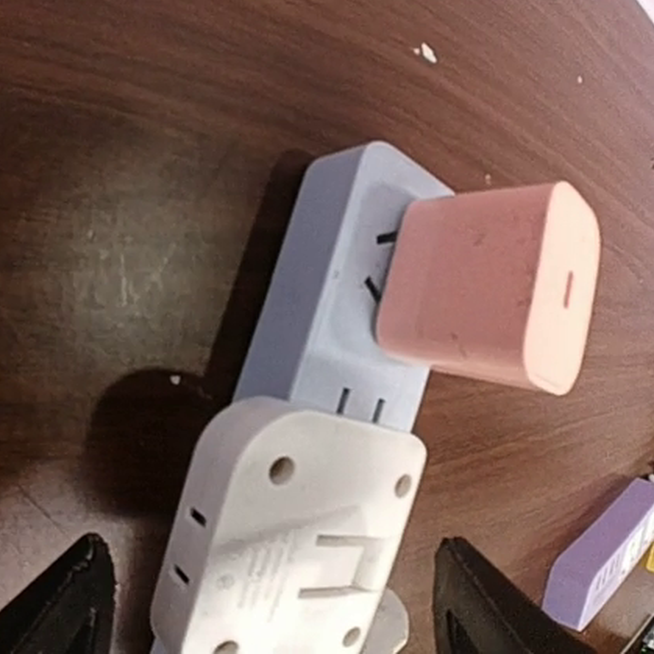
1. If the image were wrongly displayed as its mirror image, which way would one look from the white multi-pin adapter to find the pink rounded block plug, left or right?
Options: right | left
left
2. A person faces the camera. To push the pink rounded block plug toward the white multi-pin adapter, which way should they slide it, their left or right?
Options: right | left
right
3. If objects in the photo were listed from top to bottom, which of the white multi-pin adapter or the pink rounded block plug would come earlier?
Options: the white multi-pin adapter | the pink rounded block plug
the pink rounded block plug
